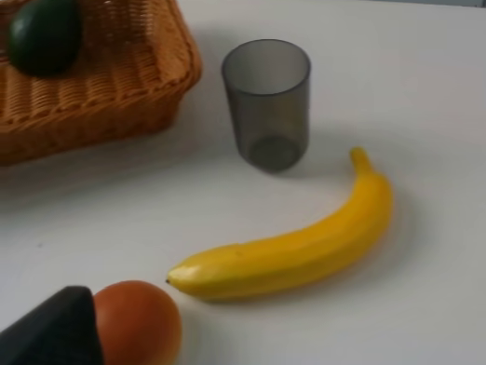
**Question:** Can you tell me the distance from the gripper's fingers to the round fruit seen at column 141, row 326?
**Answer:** Around 258 mm.

